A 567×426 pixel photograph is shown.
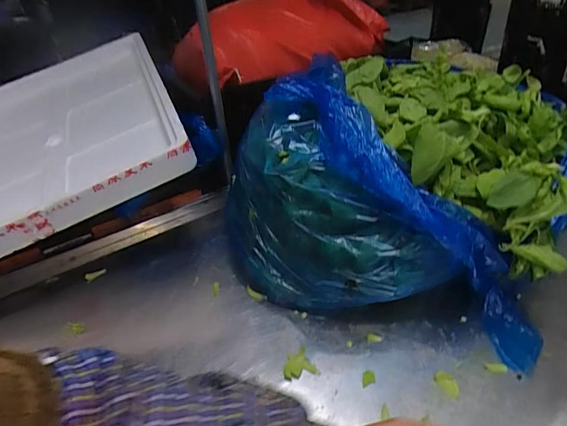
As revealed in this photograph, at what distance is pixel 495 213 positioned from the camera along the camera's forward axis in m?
0.519

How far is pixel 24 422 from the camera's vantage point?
282mm

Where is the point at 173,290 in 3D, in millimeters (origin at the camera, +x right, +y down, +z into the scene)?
(-187, 132, 707)

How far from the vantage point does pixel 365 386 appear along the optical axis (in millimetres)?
509

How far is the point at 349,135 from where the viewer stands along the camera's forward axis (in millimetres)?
483

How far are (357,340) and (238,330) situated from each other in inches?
6.98

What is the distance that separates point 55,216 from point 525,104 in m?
0.720

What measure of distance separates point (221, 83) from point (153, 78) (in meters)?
0.145

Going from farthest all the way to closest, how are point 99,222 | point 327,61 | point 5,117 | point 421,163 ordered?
1. point 5,117
2. point 99,222
3. point 327,61
4. point 421,163

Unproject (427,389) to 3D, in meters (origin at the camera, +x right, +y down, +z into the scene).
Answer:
(0.180, 0.220, 0.496)

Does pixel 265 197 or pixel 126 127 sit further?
pixel 126 127

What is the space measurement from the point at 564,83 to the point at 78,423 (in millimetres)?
2290

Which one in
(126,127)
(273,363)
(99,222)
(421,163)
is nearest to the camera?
(421,163)

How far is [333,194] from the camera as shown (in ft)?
1.667

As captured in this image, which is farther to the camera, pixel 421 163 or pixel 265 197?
pixel 265 197

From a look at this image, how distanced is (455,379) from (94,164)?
0.805m

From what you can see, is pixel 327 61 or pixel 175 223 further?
pixel 175 223

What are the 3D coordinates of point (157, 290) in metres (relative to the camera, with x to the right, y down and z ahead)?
(-0.215, 0.133, 0.715)

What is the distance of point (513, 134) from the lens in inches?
23.18

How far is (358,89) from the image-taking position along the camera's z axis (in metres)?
0.586

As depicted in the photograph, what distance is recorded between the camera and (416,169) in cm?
47.4

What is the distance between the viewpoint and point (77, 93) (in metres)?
0.965

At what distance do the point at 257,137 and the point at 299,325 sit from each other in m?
0.288
